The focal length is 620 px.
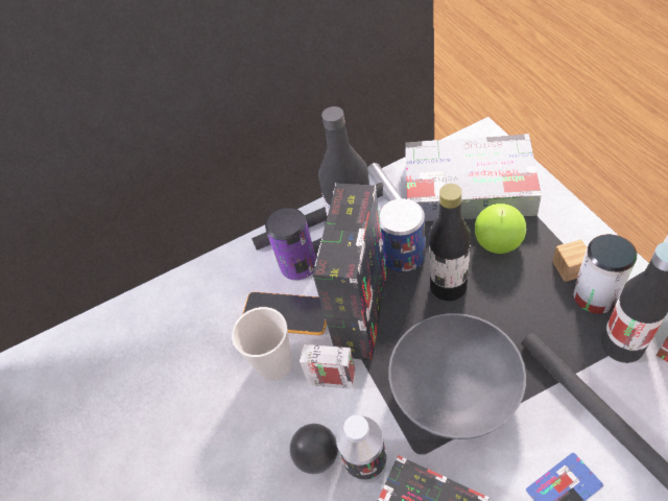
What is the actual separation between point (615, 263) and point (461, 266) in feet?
0.69

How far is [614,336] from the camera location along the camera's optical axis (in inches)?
33.98

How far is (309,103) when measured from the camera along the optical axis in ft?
4.18

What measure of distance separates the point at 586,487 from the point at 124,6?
37.96 inches

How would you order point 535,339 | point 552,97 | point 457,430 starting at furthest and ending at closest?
1. point 552,97
2. point 535,339
3. point 457,430

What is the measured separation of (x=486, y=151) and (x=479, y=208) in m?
0.11

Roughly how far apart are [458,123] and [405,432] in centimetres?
165.2

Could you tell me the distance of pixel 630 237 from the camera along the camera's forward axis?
6.265 feet

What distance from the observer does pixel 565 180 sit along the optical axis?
6.823ft

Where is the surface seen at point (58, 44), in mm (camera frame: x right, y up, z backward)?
(-427, 320, -956)

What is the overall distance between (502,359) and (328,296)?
0.28m

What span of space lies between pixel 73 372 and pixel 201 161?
475 millimetres

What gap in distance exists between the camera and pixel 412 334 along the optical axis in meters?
0.92

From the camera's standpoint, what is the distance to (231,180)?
4.321 ft

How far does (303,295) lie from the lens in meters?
1.03

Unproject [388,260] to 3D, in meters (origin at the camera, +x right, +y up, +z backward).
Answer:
(0.091, -0.016, -1.022)

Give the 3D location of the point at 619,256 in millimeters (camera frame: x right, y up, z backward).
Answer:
(398, -8, -858)

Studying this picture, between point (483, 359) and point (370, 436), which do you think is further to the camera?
point (483, 359)

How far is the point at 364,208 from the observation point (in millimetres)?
832

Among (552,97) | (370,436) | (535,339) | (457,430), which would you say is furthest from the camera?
(552,97)

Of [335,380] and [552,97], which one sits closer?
[335,380]

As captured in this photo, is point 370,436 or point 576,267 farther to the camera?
point 576,267

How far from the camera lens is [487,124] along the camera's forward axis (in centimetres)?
121.8
